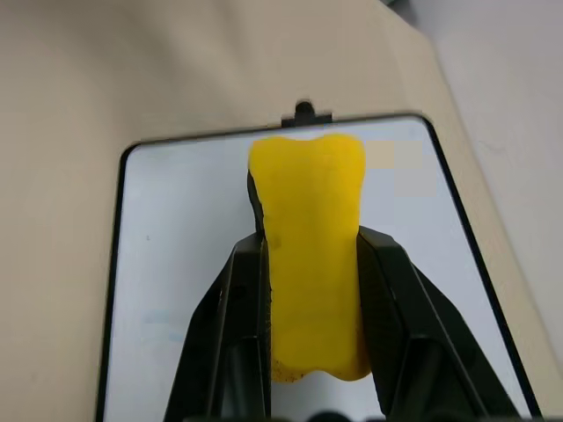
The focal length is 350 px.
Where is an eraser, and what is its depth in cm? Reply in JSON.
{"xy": [312, 265], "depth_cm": 8.9}
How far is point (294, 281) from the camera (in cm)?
8.8
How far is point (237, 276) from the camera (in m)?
0.075
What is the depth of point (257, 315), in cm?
6.5
